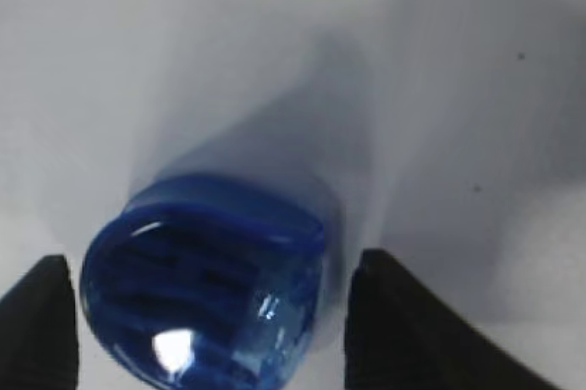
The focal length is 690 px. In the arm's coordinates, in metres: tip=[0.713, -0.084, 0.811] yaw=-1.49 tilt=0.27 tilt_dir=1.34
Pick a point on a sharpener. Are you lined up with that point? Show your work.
Sharpener: at (206, 294)
Where the gripper would land: (205, 272)
Error right in the image ≈ 0.001 m
Error up in the image ≈ -0.001 m
Image right, in the arm's axes = (cos(yaw), sin(yaw)) = (cos(-1.49), sin(-1.49)) = (0.081, -0.997)
Image up, in the arm's axes = (-sin(yaw), cos(yaw)) = (0.997, 0.081)
Move = error right · image right + error up · image up = 0.001 · (0.081, -0.997) + (-0.001) · (0.997, 0.081) = (-0.001, -0.001) m
Target = tip + move = (0.713, -0.084) + (-0.001, -0.001) = (0.712, -0.085) m
Length of the move = √((-0.001)² + (-0.001)²) = 0.001 m
Lined up (within 0.02 m)? 0.001 < 0.02, so yes
